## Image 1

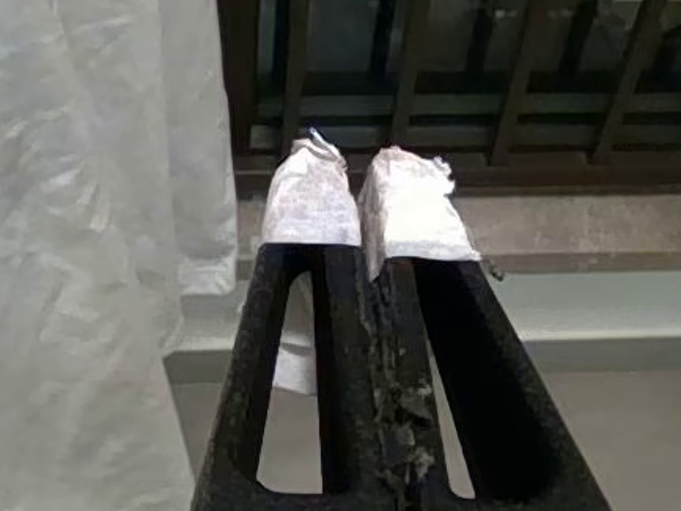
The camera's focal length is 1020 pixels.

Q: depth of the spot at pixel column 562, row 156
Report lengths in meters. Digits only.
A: 1.22
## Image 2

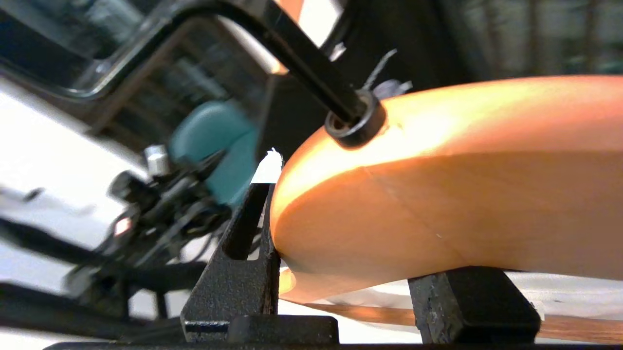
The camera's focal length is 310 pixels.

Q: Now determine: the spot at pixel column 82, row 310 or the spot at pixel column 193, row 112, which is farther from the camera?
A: spot at pixel column 193, row 112
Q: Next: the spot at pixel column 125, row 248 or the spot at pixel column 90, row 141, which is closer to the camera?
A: spot at pixel column 125, row 248
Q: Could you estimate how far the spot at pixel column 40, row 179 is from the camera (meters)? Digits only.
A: 1.29
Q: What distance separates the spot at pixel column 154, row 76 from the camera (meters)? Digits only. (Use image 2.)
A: 1.47
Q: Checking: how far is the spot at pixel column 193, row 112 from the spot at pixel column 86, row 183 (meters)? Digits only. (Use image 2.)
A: 0.58
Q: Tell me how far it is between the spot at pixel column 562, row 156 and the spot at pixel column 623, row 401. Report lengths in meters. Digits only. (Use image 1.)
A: 0.35
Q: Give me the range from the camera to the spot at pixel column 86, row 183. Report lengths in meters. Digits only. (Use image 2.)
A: 1.41
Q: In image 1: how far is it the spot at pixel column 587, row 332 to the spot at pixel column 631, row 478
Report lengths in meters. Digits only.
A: 0.19
